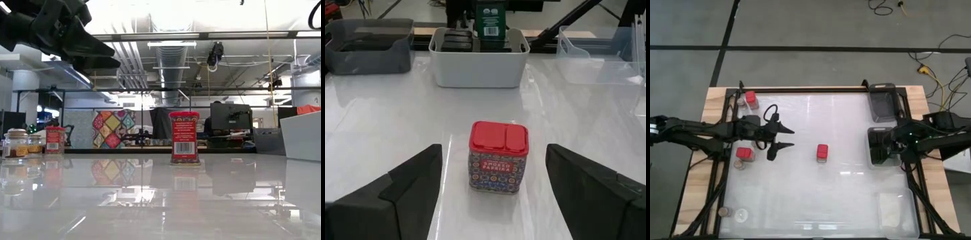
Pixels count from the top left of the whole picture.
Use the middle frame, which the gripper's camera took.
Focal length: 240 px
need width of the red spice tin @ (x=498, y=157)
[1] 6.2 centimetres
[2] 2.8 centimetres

[1]

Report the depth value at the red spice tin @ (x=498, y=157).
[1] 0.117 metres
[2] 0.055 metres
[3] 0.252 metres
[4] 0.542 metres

[3]

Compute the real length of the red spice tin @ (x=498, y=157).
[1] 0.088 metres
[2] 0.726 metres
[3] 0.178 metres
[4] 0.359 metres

[1]

